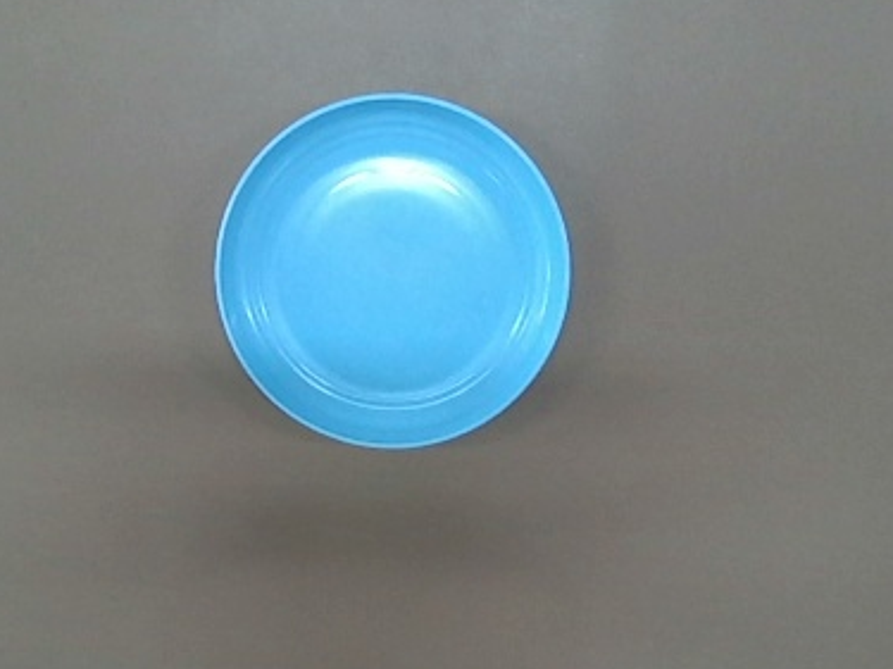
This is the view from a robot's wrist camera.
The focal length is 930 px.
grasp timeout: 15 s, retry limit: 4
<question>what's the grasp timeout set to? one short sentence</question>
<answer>The grasp timeout is 15 s.</answer>
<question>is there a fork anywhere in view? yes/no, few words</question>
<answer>No, no fork in view.</answer>
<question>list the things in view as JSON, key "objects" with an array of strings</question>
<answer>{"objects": ["round blue plate", "gray-brown surface"]}</answer>
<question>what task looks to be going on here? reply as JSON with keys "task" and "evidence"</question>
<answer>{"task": "unclear", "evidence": "only a single dish on a plain surface, no action visible"}</answer>
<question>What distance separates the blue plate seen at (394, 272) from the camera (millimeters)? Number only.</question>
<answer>533</answer>
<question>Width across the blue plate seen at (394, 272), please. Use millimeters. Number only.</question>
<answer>198</answer>
